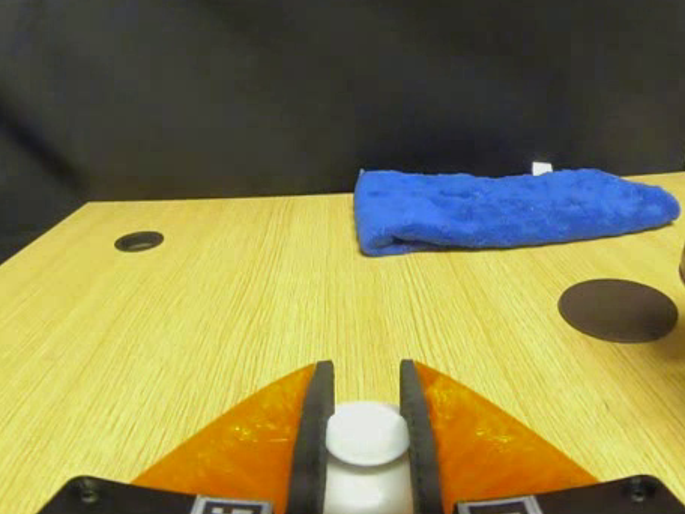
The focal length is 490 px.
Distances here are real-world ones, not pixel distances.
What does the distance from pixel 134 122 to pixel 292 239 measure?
0.913 ft

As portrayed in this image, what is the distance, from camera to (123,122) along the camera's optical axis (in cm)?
55.4

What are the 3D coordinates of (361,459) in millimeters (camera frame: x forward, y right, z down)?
(107, 4, 56)

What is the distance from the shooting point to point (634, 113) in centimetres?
53.5

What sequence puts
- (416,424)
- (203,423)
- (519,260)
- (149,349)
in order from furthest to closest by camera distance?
(519,260) → (149,349) → (203,423) → (416,424)

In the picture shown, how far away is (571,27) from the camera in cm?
47.4

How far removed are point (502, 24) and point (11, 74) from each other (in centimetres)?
63.3

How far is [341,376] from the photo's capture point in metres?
0.299

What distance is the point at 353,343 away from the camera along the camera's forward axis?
1.096ft

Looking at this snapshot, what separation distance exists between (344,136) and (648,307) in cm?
41.2

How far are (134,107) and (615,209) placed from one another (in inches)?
22.97

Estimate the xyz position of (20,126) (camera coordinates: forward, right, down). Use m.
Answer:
(0.520, -0.438, -0.174)

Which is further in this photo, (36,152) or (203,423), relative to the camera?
(36,152)

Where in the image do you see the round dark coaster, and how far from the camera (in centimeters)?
(619, 310), 32.5 centimeters

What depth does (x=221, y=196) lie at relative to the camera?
24.73 inches

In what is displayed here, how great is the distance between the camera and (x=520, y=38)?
19.23 inches

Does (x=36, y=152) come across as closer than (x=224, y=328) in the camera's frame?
No

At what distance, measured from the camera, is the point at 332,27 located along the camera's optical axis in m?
0.495

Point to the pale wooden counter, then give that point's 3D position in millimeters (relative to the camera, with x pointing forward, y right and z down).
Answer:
(116,358), at (316, -161, 89)

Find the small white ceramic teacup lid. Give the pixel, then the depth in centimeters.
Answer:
(365,478), 10.5 centimeters
